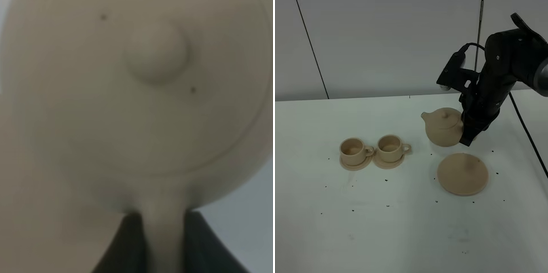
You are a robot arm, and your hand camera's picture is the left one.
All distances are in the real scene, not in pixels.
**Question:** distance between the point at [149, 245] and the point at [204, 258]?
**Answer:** 2.1 cm.

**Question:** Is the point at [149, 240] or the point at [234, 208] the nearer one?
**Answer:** The point at [149, 240].

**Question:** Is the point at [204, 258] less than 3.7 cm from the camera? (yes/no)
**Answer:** No.

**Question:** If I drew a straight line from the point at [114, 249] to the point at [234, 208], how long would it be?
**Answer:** 15.6 cm.

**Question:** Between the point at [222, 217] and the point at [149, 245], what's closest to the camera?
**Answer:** The point at [149, 245].

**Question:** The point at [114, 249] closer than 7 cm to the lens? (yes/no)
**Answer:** No.

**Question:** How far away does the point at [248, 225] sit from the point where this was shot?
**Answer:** 23.9 cm.

